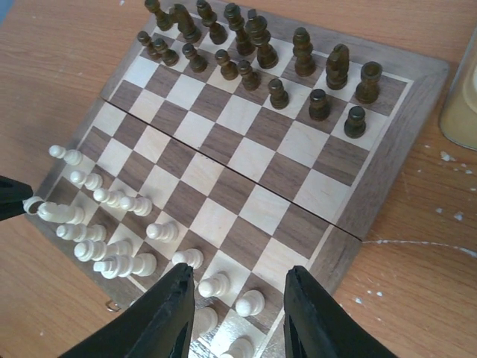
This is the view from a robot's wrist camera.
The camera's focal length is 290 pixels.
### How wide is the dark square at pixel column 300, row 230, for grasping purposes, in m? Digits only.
0.030

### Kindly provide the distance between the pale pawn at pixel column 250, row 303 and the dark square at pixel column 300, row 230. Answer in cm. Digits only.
6.1

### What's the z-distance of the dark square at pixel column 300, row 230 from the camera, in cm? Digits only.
20.8

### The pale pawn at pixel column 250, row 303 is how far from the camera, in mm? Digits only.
184

